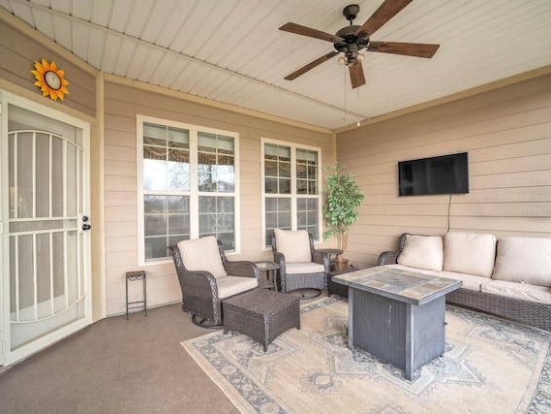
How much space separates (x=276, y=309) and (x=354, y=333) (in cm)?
73

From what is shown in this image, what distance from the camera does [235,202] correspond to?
438cm

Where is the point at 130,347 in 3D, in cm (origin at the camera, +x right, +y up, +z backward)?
(-136, -132, -258)

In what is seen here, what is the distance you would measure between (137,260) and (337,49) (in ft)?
10.7

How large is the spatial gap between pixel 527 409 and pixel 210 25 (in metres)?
3.67

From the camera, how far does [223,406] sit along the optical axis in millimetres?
1767

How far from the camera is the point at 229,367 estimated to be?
2199mm

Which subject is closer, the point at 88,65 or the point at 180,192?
the point at 88,65

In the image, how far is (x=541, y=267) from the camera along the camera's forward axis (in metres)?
2.83

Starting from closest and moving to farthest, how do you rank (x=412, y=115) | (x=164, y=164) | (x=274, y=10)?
(x=274, y=10) → (x=164, y=164) → (x=412, y=115)

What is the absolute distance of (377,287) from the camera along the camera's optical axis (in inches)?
86.3

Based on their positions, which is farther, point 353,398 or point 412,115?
point 412,115

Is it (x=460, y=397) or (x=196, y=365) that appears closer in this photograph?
(x=460, y=397)

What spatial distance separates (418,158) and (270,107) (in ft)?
8.33

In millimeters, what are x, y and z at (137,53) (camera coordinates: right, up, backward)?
(-1443, 1608, -2888)

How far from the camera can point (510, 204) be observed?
11.3 ft

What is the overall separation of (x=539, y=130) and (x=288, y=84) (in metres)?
3.13

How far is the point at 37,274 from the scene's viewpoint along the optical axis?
2575 mm

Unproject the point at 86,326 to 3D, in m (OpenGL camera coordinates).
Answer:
(-2.07, -1.31, -3.03)

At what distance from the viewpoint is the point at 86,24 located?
2.41 m

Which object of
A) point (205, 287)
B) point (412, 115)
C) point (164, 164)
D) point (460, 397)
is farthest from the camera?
point (412, 115)

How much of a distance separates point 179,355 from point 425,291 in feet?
7.03

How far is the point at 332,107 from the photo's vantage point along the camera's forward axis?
4.43 meters
